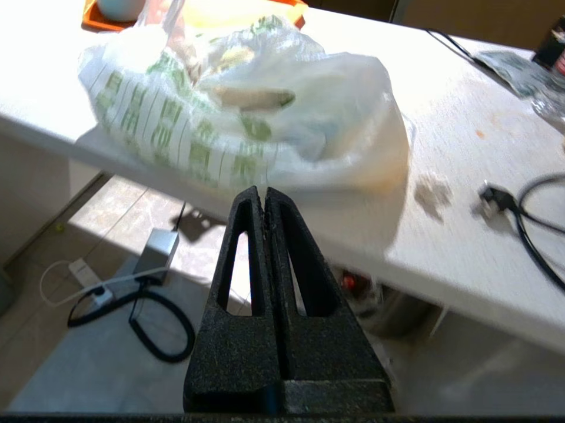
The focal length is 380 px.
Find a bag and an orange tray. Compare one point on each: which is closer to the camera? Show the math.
Bag: pixel (193, 101), depth ≈ 39.2 cm
Orange tray: pixel (96, 22), depth ≈ 73.3 cm
Compare the depths: 39.2 < 73.3
Closer to the camera: bag
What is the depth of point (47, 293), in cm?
126.5
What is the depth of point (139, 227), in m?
1.446
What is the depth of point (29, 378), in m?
1.084
